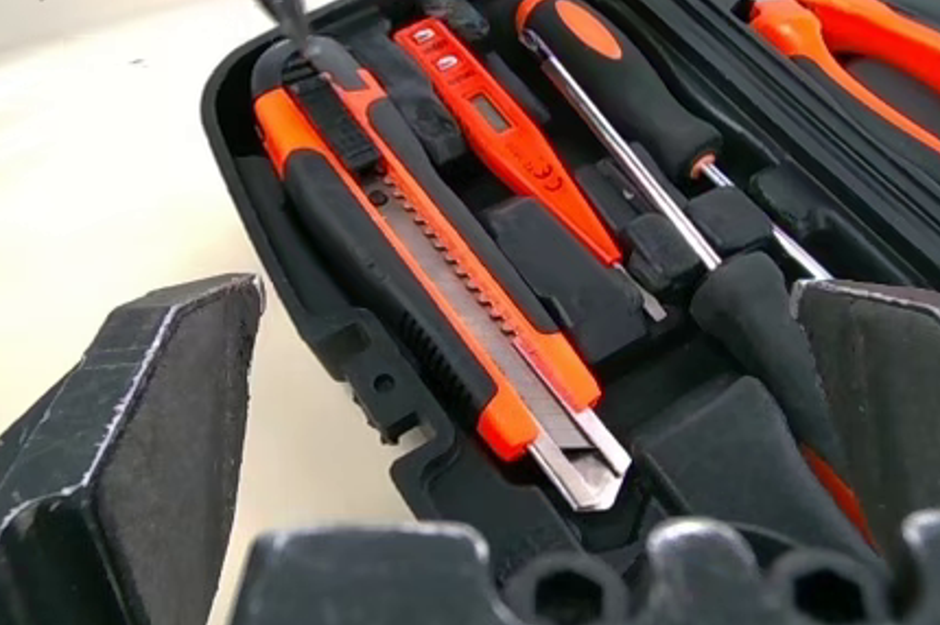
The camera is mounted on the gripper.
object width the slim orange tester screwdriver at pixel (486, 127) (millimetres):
18
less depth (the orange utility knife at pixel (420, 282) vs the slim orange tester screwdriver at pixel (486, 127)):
orange utility knife
